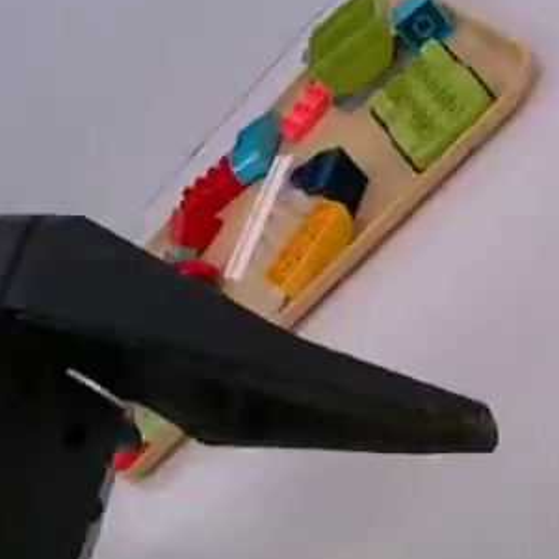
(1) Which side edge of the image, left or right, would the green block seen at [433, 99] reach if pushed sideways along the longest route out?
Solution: left
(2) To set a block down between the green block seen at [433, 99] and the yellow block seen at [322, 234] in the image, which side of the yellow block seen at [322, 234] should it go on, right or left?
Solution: right
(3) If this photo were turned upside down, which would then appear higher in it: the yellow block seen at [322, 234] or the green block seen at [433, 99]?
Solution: the yellow block
